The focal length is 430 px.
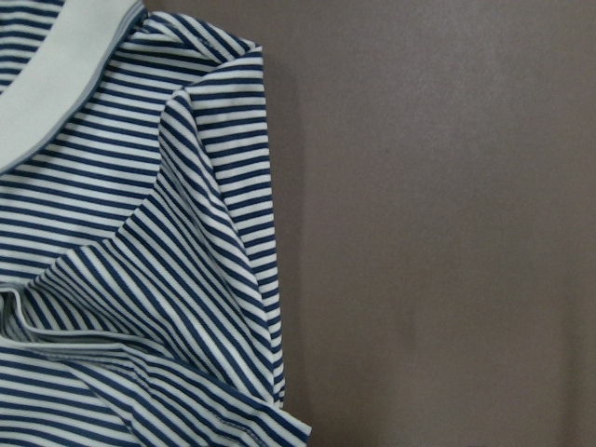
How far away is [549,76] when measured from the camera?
0.203m

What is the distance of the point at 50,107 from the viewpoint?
8.32 inches

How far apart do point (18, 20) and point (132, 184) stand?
106mm

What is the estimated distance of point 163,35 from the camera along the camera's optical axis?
8.06 inches

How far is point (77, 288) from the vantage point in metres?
0.196

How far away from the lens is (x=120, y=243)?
0.208 m

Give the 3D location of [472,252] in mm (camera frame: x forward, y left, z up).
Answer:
(199, -80, -14)

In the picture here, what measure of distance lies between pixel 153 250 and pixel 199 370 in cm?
6.0

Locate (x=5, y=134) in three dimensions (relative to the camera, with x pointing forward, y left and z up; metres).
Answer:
(0.212, 0.145, 0.043)

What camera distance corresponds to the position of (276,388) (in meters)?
0.189

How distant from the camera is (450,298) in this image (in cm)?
19.8

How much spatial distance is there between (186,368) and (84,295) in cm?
5.8

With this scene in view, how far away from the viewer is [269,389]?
18.8cm

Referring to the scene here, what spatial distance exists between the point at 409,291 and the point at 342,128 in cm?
8.4

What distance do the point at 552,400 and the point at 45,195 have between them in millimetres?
256

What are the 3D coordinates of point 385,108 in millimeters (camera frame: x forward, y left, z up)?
(207, -41, 55)

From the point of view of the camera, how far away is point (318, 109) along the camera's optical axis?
0.210 metres

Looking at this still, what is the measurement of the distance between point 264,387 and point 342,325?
1.75 inches
